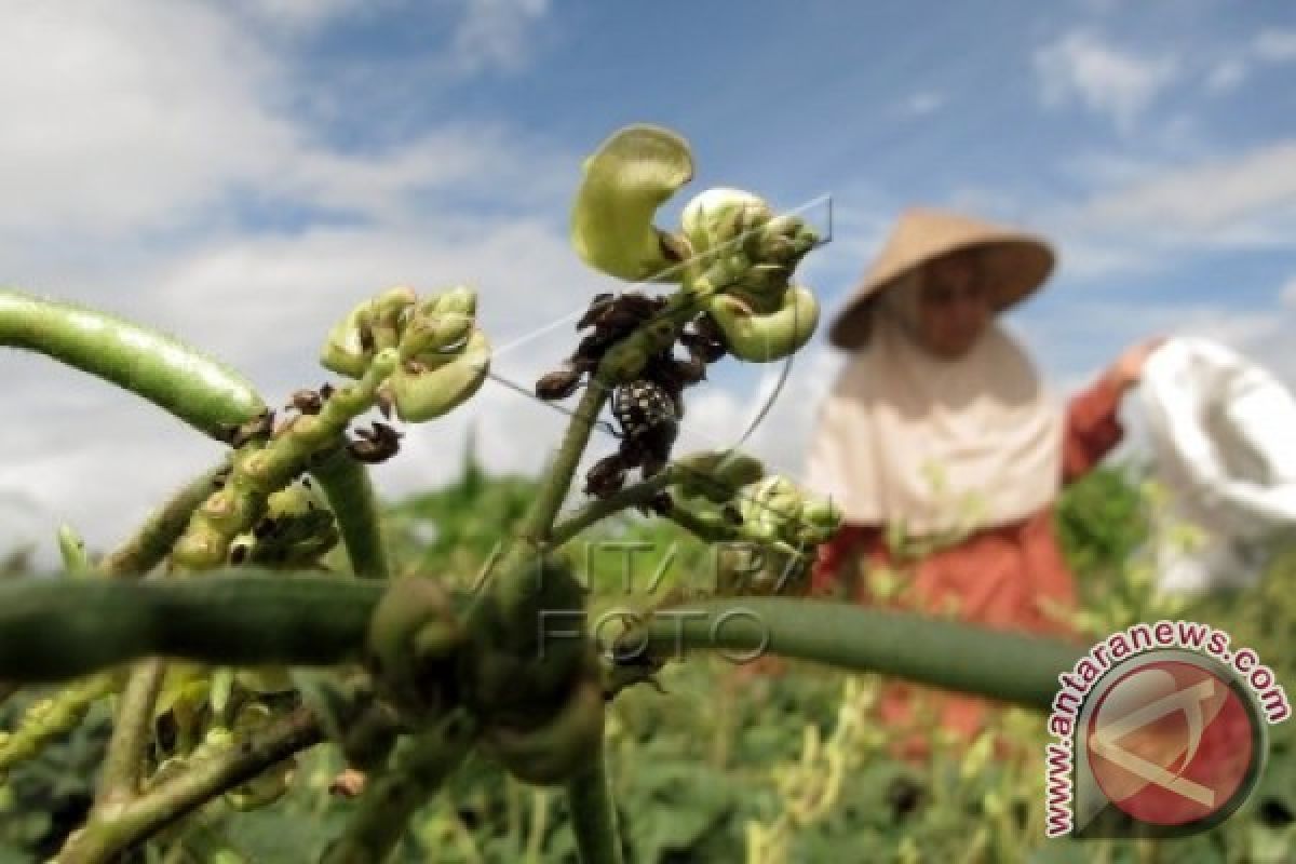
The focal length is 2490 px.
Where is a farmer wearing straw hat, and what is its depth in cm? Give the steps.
Location: (953, 442)
Opposite edges: (948, 213), (957, 733)
Apparent size = √((957 − 948)² + (733 − 213)²) = 520 px
Real size ≈ 101.5 cm
Distance from the camera = focal length × real size ÷ apparent size = 2490 × 101.5 ÷ 520 = 486.0 cm
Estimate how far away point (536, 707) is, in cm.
137.9
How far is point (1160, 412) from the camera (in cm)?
458.8
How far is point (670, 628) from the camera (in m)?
1.43
